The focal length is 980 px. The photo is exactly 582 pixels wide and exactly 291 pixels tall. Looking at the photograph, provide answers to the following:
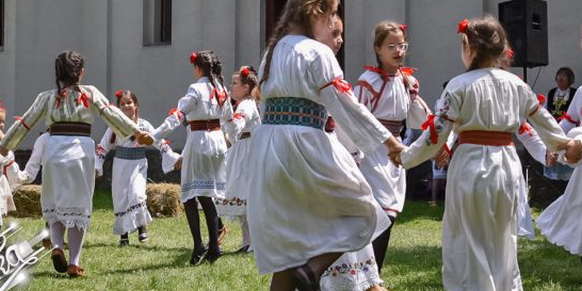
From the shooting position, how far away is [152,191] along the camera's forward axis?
15.2m

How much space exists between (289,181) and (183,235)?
7099 mm

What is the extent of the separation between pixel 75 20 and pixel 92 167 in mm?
13530

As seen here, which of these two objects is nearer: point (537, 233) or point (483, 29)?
point (483, 29)

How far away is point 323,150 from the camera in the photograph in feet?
17.1

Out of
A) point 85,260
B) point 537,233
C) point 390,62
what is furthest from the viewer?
point 537,233

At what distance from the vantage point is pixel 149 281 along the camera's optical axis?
24.5ft

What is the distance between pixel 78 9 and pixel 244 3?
4.14m

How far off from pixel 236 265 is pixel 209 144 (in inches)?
57.7

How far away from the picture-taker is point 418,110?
23.5 feet

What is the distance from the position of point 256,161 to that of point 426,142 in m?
0.91

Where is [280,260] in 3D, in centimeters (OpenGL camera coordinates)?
(-5, -60, -511)

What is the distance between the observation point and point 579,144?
208 inches

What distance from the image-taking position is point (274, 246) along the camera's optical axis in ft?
16.8

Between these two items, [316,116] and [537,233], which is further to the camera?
[537,233]

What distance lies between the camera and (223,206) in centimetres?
995

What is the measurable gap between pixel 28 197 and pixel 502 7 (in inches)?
309

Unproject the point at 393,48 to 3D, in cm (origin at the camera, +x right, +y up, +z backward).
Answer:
(72, 68, -693)

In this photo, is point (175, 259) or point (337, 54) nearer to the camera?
point (175, 259)

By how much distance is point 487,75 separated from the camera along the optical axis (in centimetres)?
512

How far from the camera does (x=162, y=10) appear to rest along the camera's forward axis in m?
20.3

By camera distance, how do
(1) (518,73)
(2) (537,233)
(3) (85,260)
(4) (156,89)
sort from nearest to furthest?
(3) (85,260), (2) (537,233), (1) (518,73), (4) (156,89)

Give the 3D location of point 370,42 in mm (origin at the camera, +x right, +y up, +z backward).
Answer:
(1398, 1821, -17369)
